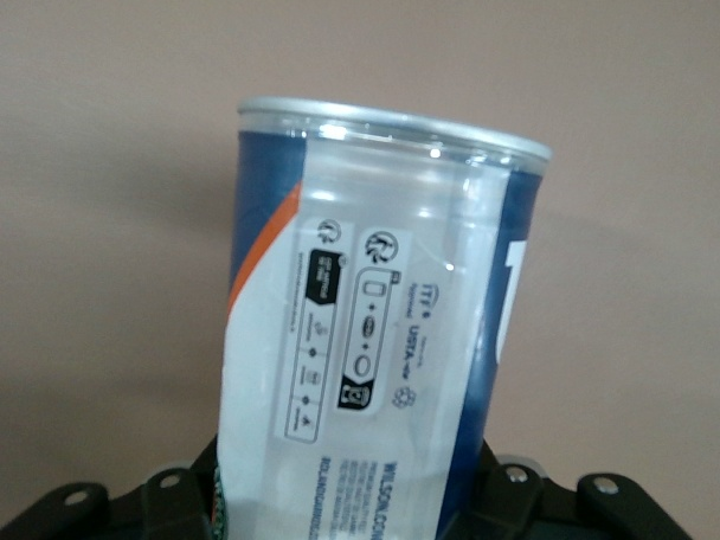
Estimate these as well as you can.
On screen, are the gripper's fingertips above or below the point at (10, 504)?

Above.

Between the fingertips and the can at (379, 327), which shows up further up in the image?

The can at (379, 327).

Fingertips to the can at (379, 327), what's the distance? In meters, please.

0.085 meters.

